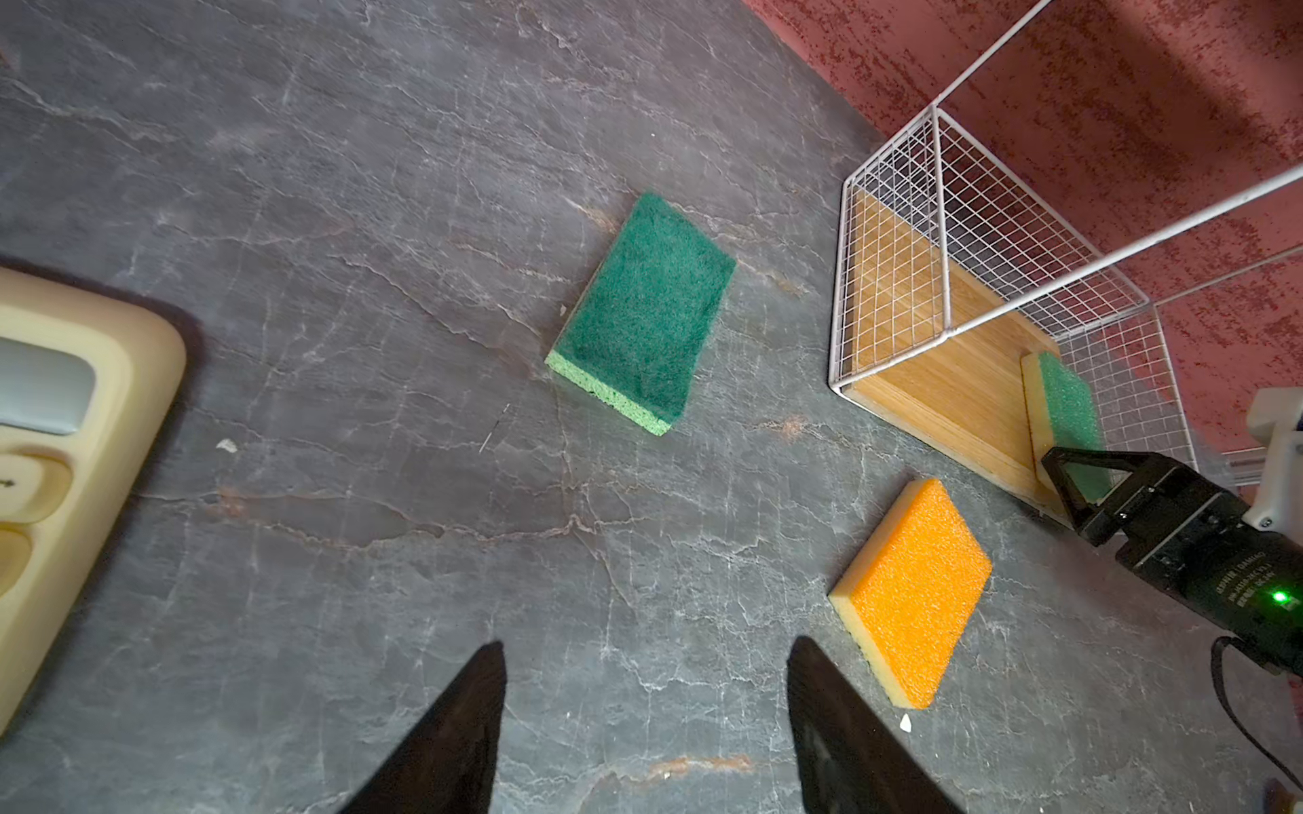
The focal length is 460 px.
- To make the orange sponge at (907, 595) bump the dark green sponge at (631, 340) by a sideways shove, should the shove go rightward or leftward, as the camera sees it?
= leftward
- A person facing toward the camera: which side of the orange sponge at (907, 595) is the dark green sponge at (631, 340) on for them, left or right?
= right
